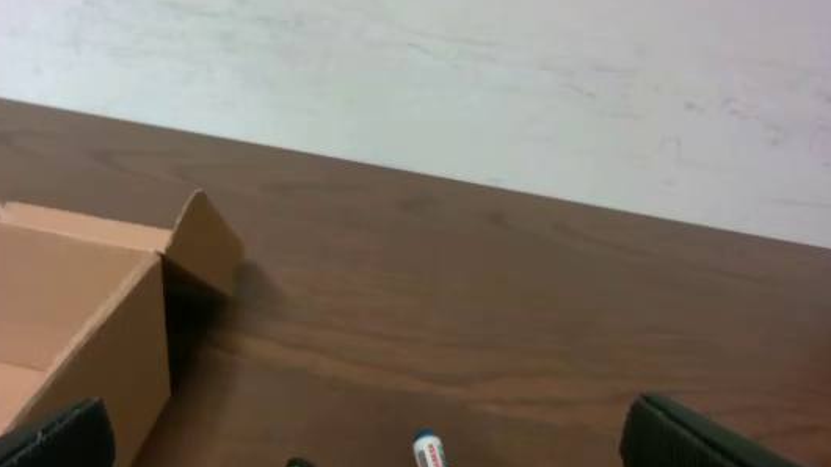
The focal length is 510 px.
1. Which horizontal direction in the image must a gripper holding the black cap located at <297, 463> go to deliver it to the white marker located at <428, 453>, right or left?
right
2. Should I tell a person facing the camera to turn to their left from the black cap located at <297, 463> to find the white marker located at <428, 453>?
yes
